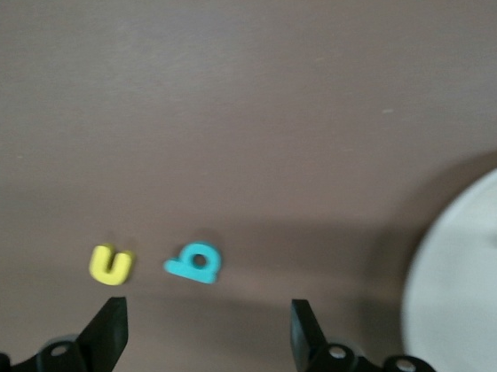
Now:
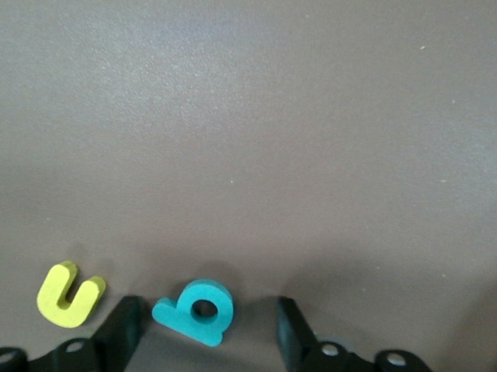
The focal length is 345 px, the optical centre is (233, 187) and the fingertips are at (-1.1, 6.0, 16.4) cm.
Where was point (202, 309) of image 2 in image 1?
[198, 260]
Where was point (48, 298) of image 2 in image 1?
[96, 268]
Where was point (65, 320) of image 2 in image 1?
[111, 280]
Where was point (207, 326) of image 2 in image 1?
[202, 270]
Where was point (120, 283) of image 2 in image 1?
[142, 252]
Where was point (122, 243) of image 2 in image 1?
[139, 225]
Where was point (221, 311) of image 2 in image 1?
[212, 260]
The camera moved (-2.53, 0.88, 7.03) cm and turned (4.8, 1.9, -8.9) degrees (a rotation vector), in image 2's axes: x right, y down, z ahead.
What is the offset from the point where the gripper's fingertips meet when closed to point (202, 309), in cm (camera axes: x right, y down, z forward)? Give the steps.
Match in image 1: (198, 260)
Lens distortion: small
With the camera's turn undone = (198, 260) rotated by (-4.8, -1.9, 8.9) degrees = (172, 284)
Disparity in x = 172 - 202 = -30 px
Pixels from centre = 172 - 233 = -61 px
Depth = (focal length × move right - pixels from centre × move ahead) / disparity = (345 × (-2.53) - (-61) × 7.03) / (-30) = (-872.85 - (-428.83)) / (-30) = -444.02 / (-30) = 14.8 cm
Right of the camera = (x - centre x) × depth / focal length = (202 - 233) × 14.8 / 345 = -1.3 cm
Down from the camera = (y - centre y) × depth / focal length = (309 - 187) × 14.8 / 345 = 5.2 cm
Offset = (right, down, depth) - fingertips = (-1.3, 5.2, 14.8) - (-1.1, 6.0, 16.4) = (-0.2, -0.8, -1.6) cm
Would the fingertips close on that exact spot? yes
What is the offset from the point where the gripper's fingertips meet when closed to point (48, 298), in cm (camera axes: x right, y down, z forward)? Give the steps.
Match in image 1: (96, 268)
Lens distortion: small
With the camera's turn undone = (96, 268) rotated by (-4.8, -1.9, 8.9) degrees = (66, 276)
Disparity in y = 276 - 298 = -22 px
Pixels from centre = 276 - 187 = 89 px
Depth = (focal length × move down - pixels from centre × move ahead) / disparity = (345 × 0.88 - 89 × 7.03) / (-22) = (303.6 - 625.67) / (-22) = -322.07 / (-22) = 14.6 cm
Right of the camera = (x - centre x) × depth / focal length = (48 - 233) × 14.6 / 345 = -7.8 cm
Down from the camera = (y - centre y) × depth / focal length = (298 - 187) × 14.6 / 345 = 4.7 cm
Offset = (right, down, depth) - fingertips = (-7.8, 4.7, 14.6) - (-1.1, 6.0, 16.4) = (-6.7, -1.3, -1.8) cm
Would the fingertips close on that exact spot? no
